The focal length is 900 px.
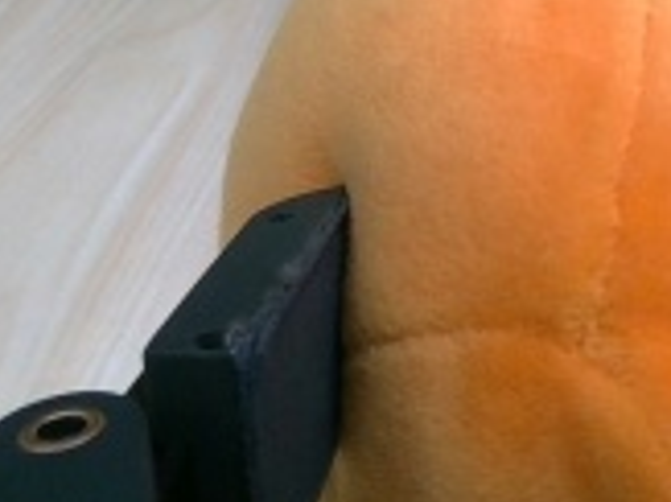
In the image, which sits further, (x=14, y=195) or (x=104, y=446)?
(x=14, y=195)

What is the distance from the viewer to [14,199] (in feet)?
0.761

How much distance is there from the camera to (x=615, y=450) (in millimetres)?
74

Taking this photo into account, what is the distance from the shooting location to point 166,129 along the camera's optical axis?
239 mm

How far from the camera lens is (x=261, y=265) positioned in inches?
3.19

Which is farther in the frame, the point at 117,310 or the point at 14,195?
the point at 14,195

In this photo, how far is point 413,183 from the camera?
87 mm

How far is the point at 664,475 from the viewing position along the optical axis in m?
0.071

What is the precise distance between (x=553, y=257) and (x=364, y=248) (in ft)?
0.067

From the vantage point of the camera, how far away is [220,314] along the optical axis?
2.89 inches

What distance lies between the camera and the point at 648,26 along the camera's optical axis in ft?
0.267

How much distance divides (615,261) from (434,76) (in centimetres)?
2.6

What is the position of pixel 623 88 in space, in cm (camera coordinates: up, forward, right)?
(1.5, 8.0, 2.7)

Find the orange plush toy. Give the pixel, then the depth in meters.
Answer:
(603,277), 0.077 meters

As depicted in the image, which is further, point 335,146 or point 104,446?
point 335,146

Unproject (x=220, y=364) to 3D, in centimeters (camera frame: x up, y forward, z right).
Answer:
(-0.8, 6.8, -0.8)
